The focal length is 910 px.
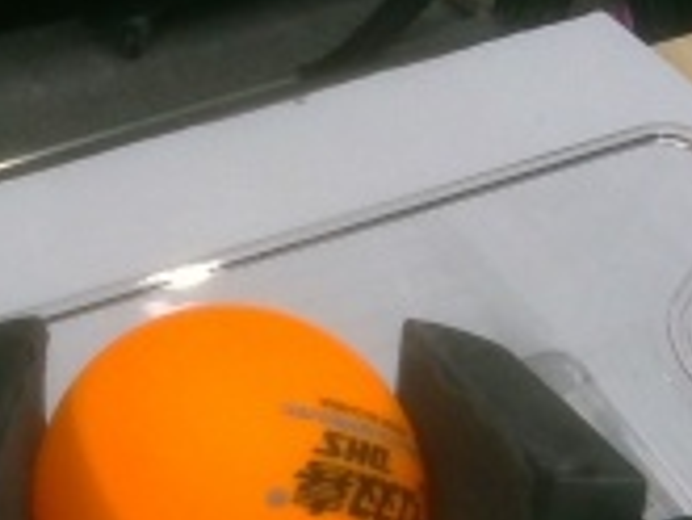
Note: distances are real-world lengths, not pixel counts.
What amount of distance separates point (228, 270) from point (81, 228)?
11.3 cm

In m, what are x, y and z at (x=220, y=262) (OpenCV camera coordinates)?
(-0.023, 0.000, 0.165)

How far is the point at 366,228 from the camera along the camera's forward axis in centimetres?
17.7

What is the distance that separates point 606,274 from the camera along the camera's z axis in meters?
0.226

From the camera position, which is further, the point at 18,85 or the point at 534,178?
the point at 18,85

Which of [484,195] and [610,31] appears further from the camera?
[610,31]

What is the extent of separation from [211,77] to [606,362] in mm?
1177

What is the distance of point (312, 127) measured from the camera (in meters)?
0.307

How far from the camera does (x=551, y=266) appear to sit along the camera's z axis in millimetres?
222

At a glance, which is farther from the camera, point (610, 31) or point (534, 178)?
point (610, 31)

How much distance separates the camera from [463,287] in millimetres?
211

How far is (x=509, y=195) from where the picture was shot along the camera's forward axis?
193 mm

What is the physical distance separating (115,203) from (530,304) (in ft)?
0.402

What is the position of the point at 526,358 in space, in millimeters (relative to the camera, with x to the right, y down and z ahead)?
(44, 26, 248)

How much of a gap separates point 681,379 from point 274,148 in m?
0.135

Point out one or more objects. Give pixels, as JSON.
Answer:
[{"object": "clear tray", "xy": [589, 245]}, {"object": "orange ball", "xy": [228, 501]}]

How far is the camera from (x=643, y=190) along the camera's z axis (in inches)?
8.21

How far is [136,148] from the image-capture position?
290mm
